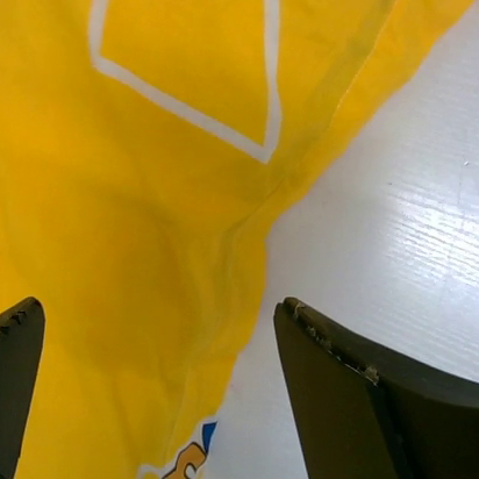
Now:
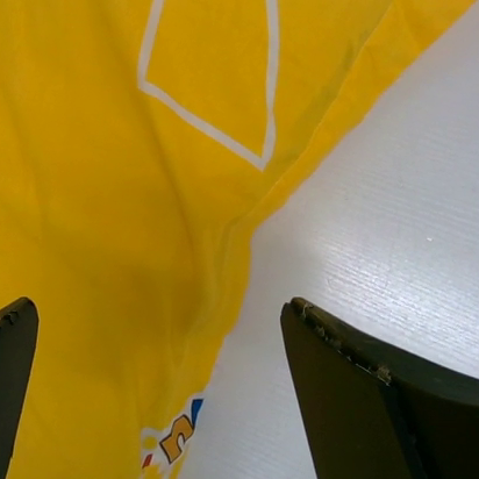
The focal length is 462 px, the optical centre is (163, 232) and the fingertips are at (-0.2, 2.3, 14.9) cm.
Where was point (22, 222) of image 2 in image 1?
out of view
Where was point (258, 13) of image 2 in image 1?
out of view
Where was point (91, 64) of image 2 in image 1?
[43, 36]
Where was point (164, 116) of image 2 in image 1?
[130, 102]
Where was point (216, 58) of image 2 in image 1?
[193, 16]
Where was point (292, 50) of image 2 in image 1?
out of view
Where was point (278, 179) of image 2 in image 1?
[293, 168]
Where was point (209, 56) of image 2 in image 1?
[184, 14]
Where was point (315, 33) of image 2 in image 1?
out of view
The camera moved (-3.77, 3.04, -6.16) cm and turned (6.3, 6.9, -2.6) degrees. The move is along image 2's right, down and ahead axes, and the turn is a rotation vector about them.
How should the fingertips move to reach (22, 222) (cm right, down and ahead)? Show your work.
Same point in image 1: out of view, so can't triangulate
Depth by eye ≈ 30.5 cm
Right of the camera = (x - centre x) · depth / focal length = (22 - 163) · 30.5 / 462 = -9.3 cm
Down from the camera = (y - centre y) · depth / focal length = (222 - 232) · 30.5 / 462 = -0.7 cm
From the fingertips = (right, down, depth) - fingertips = (-9.3, -0.7, 30.5) - (-0.2, 2.3, 14.9) = (-9.1, -3.0, 15.6) cm
Between the fingers? no
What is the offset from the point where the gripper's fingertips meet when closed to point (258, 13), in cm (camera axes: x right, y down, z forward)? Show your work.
Same point in image 1: out of view, so can't triangulate
Depth by eye ≈ 25.7 cm
Right of the camera = (x - centre x) · depth / focal length = (258 - 163) · 25.7 / 462 = 5.3 cm
Down from the camera = (y - centre y) · depth / focal length = (13 - 232) · 25.7 / 462 = -12.2 cm
From the fingertips = (right, down, depth) - fingertips = (5.3, -12.2, 25.7) - (-0.2, 2.3, 14.9) = (5.5, -14.5, 10.8) cm
Between the fingers? no
